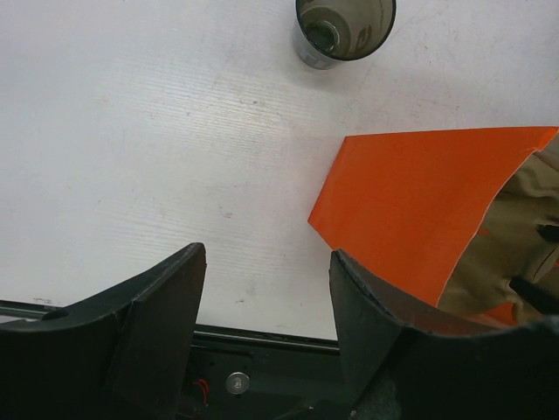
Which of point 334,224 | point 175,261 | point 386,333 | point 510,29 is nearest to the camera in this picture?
point 386,333

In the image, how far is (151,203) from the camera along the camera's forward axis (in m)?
0.39

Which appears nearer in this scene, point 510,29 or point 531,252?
point 531,252

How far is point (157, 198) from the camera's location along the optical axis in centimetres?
38.7

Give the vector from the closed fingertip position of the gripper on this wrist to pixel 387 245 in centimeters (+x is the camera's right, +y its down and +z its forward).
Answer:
(7.2, 0.2, 6.0)

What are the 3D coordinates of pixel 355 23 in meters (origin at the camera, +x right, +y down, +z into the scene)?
(0.082, -0.200, 0.358)

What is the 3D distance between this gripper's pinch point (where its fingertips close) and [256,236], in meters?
0.26

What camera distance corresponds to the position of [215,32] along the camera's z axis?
36.6 centimetres

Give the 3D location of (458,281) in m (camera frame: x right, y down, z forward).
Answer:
(0.129, 0.048, 0.242)

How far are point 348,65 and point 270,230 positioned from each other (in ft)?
0.69

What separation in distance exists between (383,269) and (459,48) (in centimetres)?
34.1

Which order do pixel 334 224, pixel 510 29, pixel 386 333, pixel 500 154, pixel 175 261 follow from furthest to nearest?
pixel 510 29
pixel 334 224
pixel 500 154
pixel 175 261
pixel 386 333

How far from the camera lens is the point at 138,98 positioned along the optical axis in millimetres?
367

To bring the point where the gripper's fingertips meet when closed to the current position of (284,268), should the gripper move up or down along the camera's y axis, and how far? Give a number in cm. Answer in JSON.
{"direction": "down", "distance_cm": 4.8}

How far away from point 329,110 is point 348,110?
22 millimetres

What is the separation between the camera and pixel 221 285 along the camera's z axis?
413 millimetres

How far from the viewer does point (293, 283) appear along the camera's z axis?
423mm

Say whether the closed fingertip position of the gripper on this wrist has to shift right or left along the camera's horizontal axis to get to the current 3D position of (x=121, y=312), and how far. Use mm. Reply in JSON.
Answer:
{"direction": "left", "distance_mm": 30}

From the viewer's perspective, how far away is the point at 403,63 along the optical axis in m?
0.40

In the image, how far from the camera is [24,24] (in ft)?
1.12

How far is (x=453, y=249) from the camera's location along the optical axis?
0.16 meters

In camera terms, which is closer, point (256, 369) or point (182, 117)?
point (182, 117)

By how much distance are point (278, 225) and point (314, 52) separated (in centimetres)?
19.1

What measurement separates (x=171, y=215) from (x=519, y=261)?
0.33 meters

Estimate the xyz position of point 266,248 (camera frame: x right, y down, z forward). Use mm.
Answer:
(-13, 40, 412)

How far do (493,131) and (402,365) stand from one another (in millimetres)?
151

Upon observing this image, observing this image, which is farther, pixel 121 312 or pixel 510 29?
pixel 510 29
